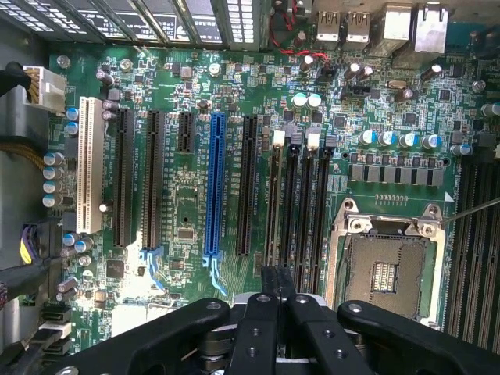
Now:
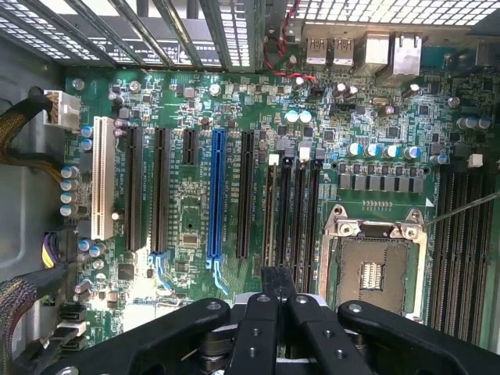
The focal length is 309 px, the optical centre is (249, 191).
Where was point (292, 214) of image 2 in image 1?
[298, 208]
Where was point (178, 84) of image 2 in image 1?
[174, 63]
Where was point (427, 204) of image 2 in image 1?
[447, 199]
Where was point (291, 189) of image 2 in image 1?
[298, 180]
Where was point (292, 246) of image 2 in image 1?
[298, 243]
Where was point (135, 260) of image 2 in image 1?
[125, 256]
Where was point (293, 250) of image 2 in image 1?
[298, 247]
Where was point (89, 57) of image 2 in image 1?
[74, 30]
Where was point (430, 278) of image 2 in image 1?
[447, 280]
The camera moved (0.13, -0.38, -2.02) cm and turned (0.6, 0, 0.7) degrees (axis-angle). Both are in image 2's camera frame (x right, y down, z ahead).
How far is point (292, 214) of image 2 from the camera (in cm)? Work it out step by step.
Same point in image 1: (298, 208)
Lens distortion: small
Corrected for the turn = (298, 208) rotated by (-0.6, 0, -0.7) degrees = (298, 211)
Disparity in x = 298 - 292 = 6 px, too small to triangulate
Depth by eye ≈ 22.2 cm
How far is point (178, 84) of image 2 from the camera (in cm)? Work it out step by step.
Same point in image 1: (174, 63)
Lens distortion: small
Corrected for the turn = (174, 63) rotated by (-0.6, 0, -0.7) degrees = (173, 68)
Disparity in y = 68 - 84 = -16 px
Pixels from centre = 68 - 191 = -123 px
Depth = (focal length × move down - pixels from centre × move ahead) / disparity = (309 × (-0.38) - (-123) × (-2.02)) / (-16) = (-117.42 - 248.46) / (-16) = -365.88 / (-16) = 22.9 cm
